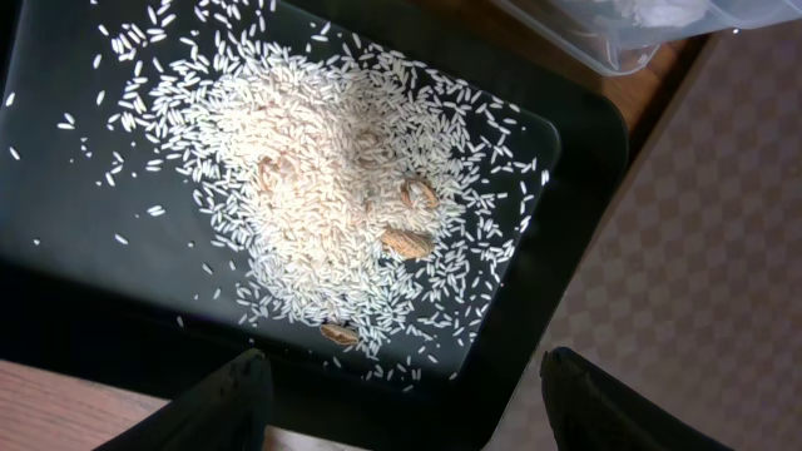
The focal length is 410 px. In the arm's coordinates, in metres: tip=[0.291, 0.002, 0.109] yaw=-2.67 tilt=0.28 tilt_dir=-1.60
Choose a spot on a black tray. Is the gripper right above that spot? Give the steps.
Black tray: pixel (84, 332)
Spot straight below the gripper: (371, 246)
Error right in the image ≈ -0.131 m
Error up in the image ≈ -0.034 m
Image right, in the arm's axes = (cos(yaw), sin(yaw)) = (cos(-2.67), sin(-2.67)) = (-0.891, -0.454)
Image up, in the arm's axes = (-sin(yaw), cos(yaw)) = (0.454, -0.891)
Move = error right * image right + error up * image up = -0.131 * (-0.891, -0.454) + (-0.034) * (0.454, -0.891) = (0.101, 0.090) m
Target = tip + move = (0.291, 0.002) + (0.101, 0.090) = (0.392, 0.092) m
Distance to move = sqrt(0.101^2 + 0.090^2) = 0.135 m
Lined up (within 0.02 m)? 0.135 >= 0.02, so no
